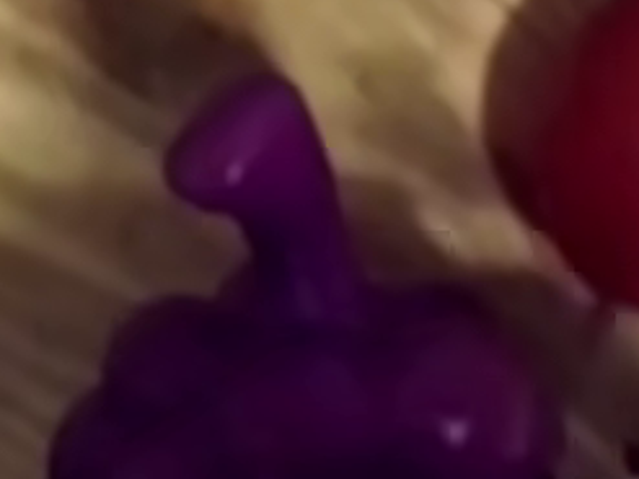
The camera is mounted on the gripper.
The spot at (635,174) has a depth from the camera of 4.4 inches.
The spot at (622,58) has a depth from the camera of 4.5 inches.
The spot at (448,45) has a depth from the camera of 5.6 inches.
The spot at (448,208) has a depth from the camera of 5.8 inches.
